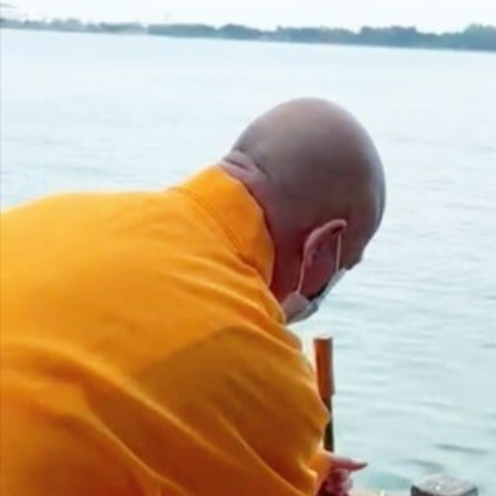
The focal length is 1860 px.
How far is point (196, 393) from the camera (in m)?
1.891
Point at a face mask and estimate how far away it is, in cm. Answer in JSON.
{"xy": [311, 304], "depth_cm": 218.0}
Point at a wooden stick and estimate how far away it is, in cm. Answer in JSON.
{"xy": [329, 434], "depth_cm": 232.9}
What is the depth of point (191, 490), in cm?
190.4
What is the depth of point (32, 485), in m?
1.828
